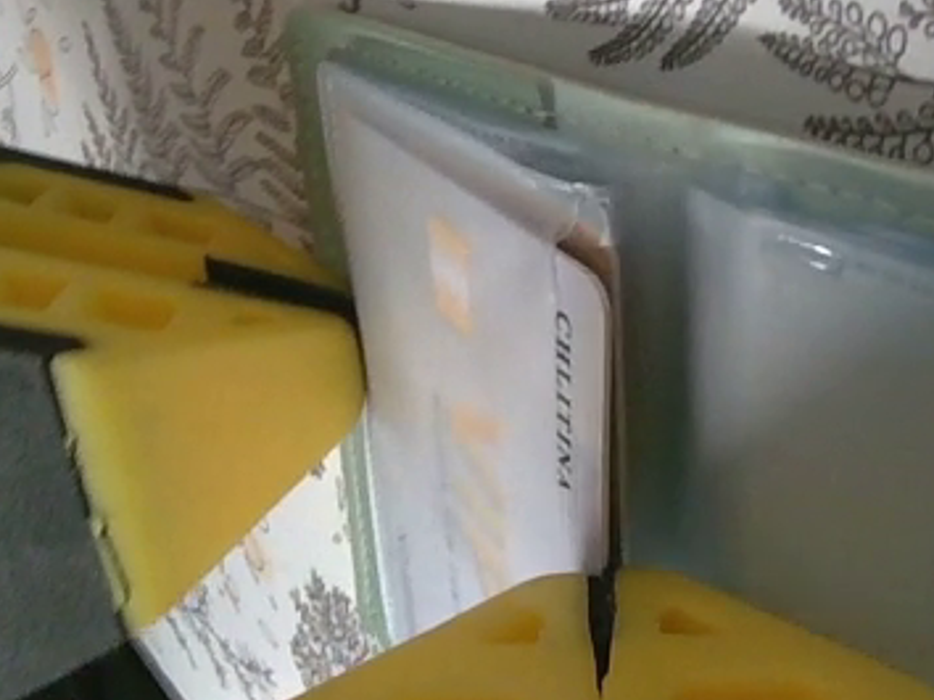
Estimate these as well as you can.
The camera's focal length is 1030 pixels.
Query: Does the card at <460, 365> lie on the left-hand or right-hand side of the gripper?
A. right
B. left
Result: B
